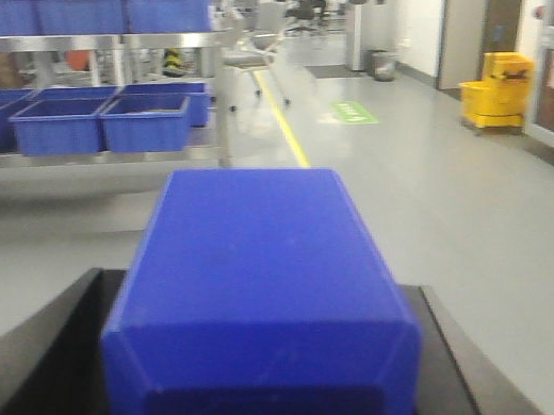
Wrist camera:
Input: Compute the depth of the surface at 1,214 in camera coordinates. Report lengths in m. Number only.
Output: 2.52
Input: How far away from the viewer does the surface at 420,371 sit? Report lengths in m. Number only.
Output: 0.08
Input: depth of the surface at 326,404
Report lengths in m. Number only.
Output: 0.07
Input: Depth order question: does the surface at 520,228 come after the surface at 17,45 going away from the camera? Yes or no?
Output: yes
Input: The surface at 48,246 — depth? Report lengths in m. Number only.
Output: 2.25
